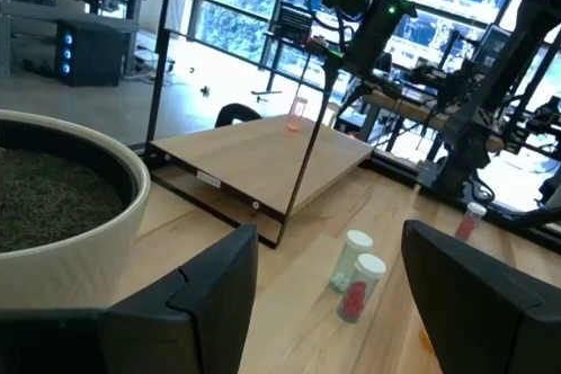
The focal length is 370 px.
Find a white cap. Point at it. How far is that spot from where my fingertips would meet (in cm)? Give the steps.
Where the fingertips would meet: pixel (330, 239), depth ~ 11.0 cm
White cap: pixel (368, 265), depth ~ 32.2 cm
Ahead = object depth - fingertip depth = 32.2 - 11.0 = 21.2 cm
Right of the fingertips ~ 5.4 cm
Down from the fingertips ~ 6.0 cm
Straight-line distance = sqrt(ahead**2 + right**2 + down**2) = sqrt(21.2**2 + 5.4**2 + 6.0**2) = 22.7 cm
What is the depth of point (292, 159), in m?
0.545
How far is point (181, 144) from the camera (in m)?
0.469
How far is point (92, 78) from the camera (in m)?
2.987
